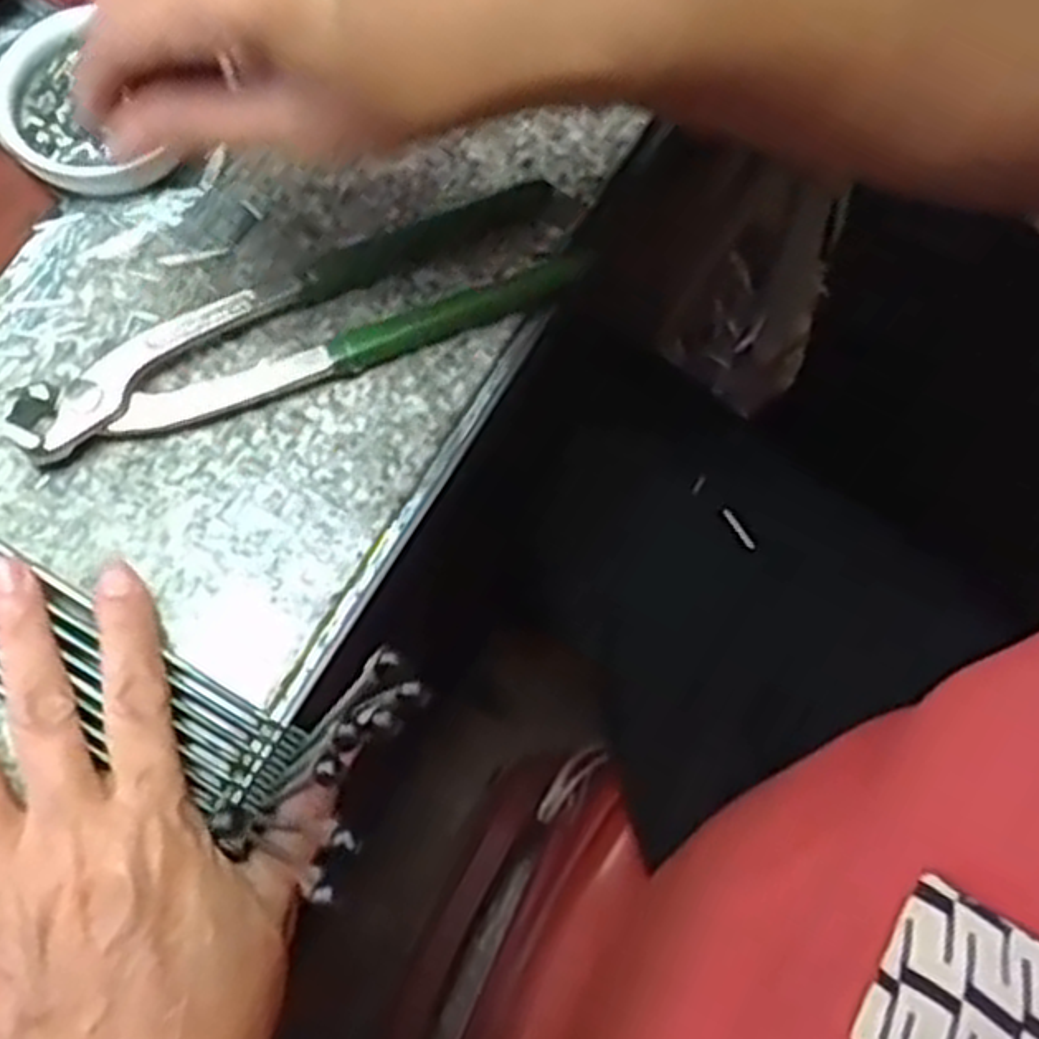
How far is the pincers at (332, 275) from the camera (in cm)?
41.6
